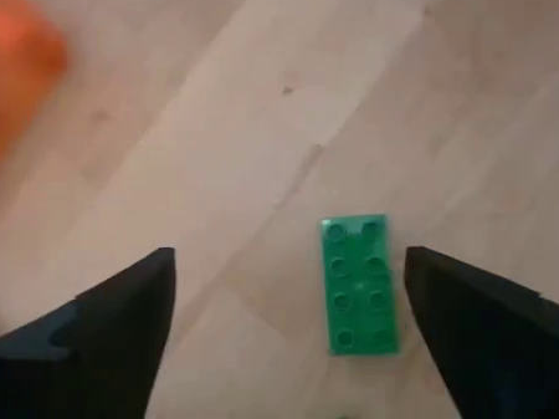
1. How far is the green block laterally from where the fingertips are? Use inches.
right: 1.6in
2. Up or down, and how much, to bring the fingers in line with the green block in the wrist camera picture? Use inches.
down: 1.8in
